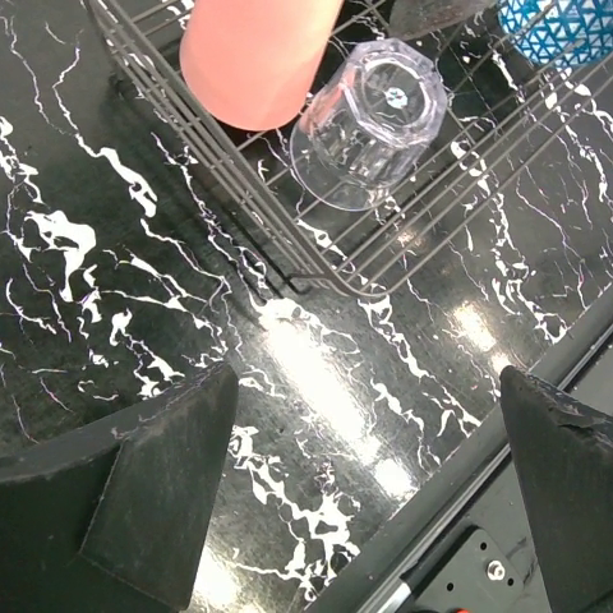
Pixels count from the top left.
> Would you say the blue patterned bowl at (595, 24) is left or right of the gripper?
To reach the blue patterned bowl at (595, 24), the hand has to go right.
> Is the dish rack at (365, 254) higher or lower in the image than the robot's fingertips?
The dish rack at (365, 254) is higher in the image.
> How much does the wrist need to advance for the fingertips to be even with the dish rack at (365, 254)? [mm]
Counting only the direction the gripper points, the dish rack at (365, 254) is ahead of the jaw tips by 205 mm.
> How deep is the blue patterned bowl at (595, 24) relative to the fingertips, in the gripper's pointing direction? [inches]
Along the tool axis, the blue patterned bowl at (595, 24) sits beyond the tool tip by 14.5 in.
